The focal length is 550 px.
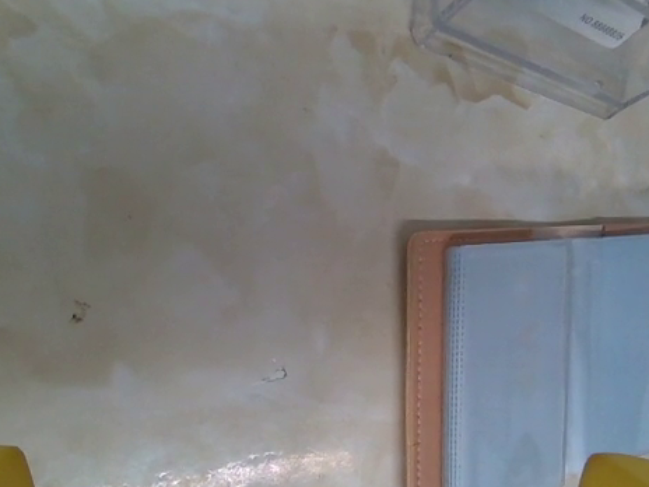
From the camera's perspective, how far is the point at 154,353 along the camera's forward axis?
0.138 metres

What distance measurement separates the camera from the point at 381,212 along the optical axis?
0.175m

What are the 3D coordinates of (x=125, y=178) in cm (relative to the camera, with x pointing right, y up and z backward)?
(-4.9, 1.6, -13.4)

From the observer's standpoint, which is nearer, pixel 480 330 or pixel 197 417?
pixel 197 417

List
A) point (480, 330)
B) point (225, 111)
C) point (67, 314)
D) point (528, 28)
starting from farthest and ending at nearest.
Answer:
1. point (528, 28)
2. point (480, 330)
3. point (225, 111)
4. point (67, 314)

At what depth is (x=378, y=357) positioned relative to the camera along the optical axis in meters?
0.175

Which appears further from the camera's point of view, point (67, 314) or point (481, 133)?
point (481, 133)

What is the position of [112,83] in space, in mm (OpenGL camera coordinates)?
(-51, 38, -132)

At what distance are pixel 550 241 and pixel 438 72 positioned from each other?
7.5 centimetres

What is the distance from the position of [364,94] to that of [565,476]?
164 mm

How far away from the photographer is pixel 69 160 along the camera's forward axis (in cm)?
12.7

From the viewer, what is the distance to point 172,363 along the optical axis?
0.460 ft

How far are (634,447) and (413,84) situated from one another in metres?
0.183

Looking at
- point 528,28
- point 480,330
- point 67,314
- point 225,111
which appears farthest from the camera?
point 528,28

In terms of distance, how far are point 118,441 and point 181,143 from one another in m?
0.077

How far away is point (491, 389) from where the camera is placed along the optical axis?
0.614ft

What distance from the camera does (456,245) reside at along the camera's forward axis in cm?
18.3

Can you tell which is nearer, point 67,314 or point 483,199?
point 67,314

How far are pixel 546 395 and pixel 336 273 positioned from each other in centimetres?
9.8

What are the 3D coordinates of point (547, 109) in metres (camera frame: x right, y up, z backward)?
(0.084, 0.050, -0.215)

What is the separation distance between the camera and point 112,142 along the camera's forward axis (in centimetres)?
13.2

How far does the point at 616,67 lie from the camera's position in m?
0.235

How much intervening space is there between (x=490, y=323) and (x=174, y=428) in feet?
0.353
